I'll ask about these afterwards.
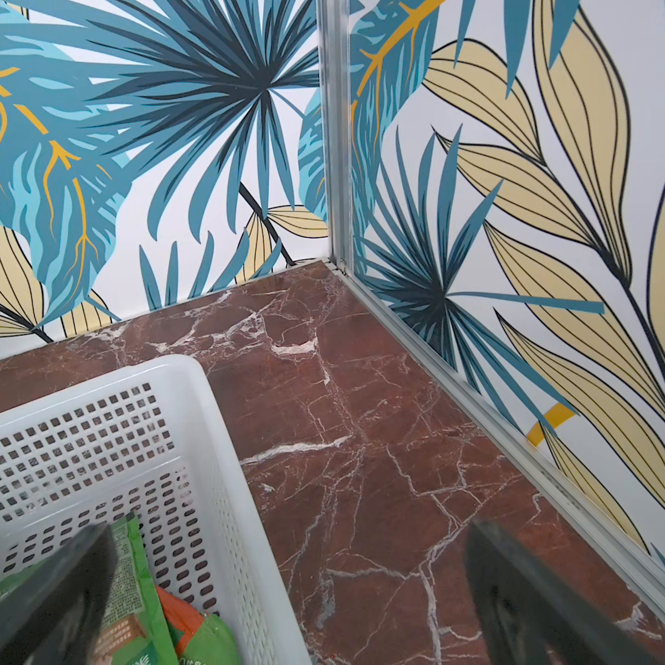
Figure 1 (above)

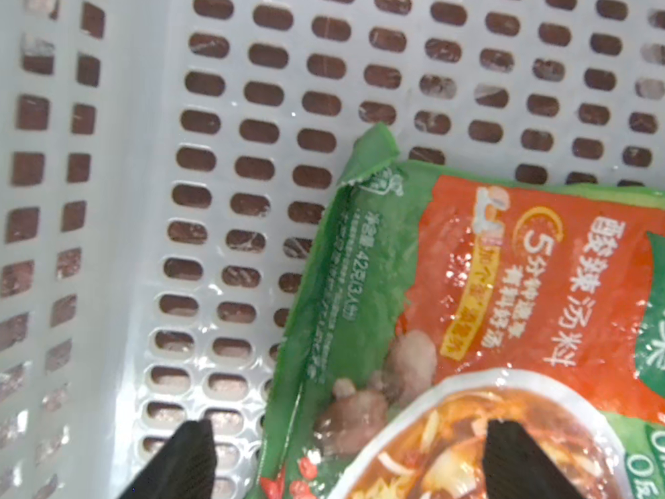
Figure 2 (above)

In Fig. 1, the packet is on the left.
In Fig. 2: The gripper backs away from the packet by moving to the left.
